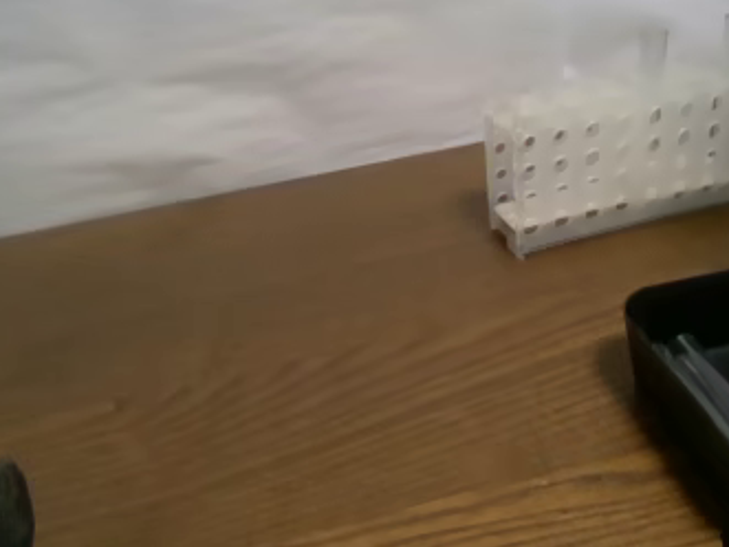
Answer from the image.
How far must the arm move sideways so the gripper is aligned with the rack near (626, 166), in metres? A rough figure will do.
0.14 metres to the right.
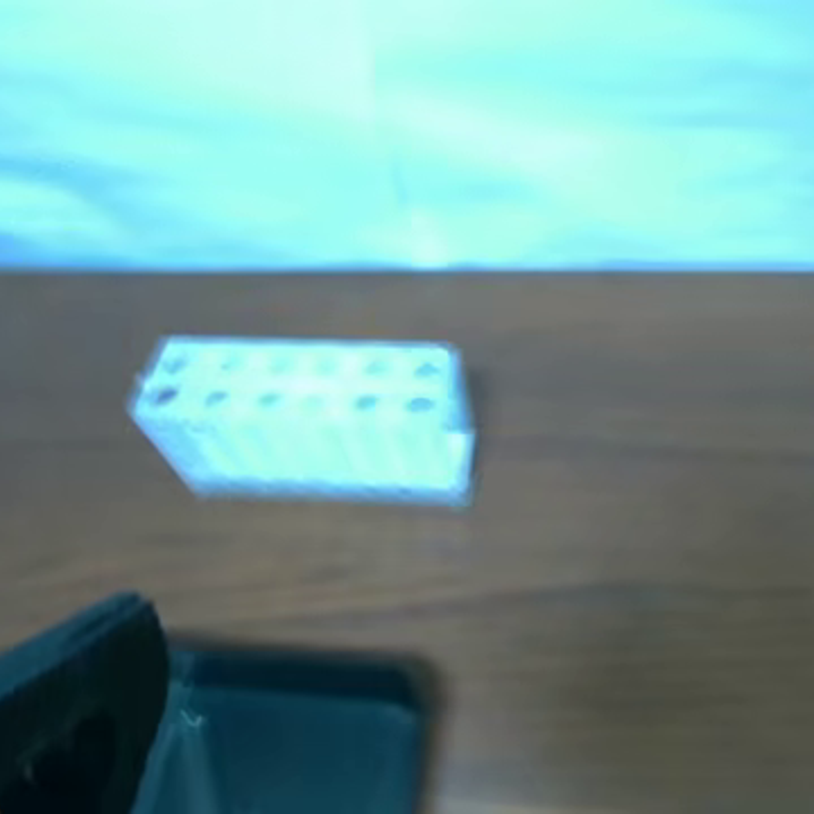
How far must the arm move sideways so the gripper is aligned with the rack near (315, 419), in metres? A rough figure will do.
0.12 metres to the left.
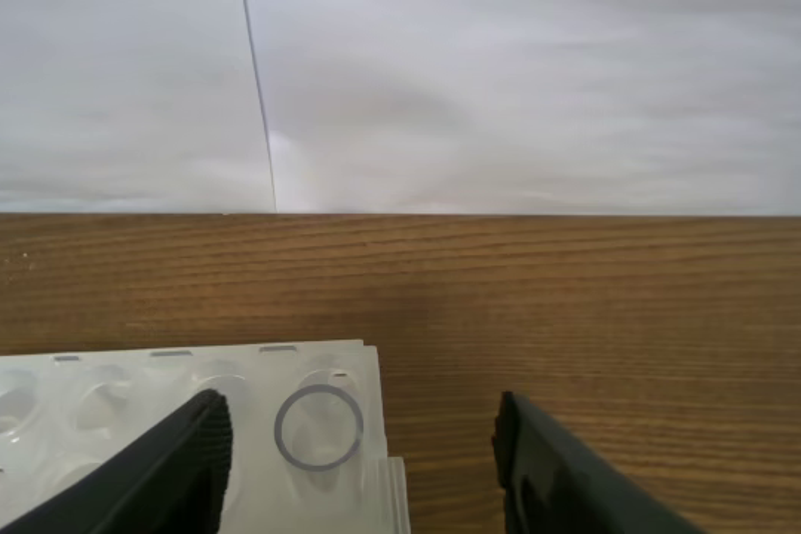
How far must the arm move sideways so the gripper is aligned with the rack near (68, 444), in metres? A rough figure will do.
0.08 metres to the left.
